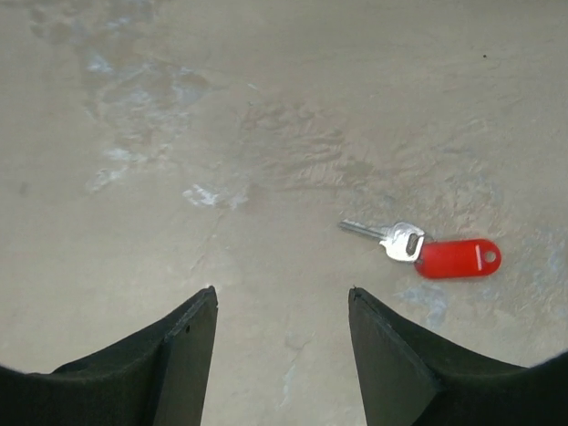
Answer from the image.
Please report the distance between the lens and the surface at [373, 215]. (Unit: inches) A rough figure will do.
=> The depth of the surface at [373, 215] is 10 in.
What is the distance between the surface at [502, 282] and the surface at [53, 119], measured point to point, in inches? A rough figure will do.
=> Between the surface at [502, 282] and the surface at [53, 119], the distance is 13 in.
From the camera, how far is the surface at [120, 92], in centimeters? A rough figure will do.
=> Measured from the camera, the surface at [120, 92] is 29 cm away.
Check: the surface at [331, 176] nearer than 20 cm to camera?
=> no
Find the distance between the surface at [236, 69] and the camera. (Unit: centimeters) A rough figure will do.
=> From where the picture was taken, the surface at [236, 69] is about 28 cm away.
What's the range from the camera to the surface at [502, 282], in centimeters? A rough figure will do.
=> The surface at [502, 282] is at a depth of 24 cm.
